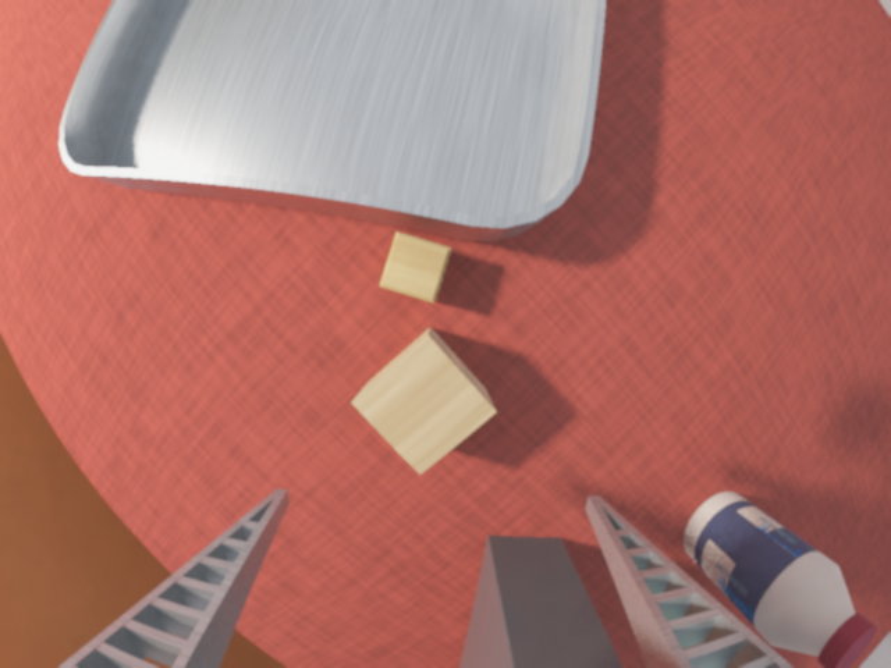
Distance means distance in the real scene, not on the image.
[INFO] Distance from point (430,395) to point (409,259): 59 mm
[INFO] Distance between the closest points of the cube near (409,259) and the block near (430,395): 12 mm
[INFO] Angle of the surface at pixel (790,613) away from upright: 26 degrees
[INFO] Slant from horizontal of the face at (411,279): 0 degrees
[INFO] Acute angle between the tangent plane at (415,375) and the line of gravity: 90 degrees
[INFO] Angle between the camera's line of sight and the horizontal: 85 degrees
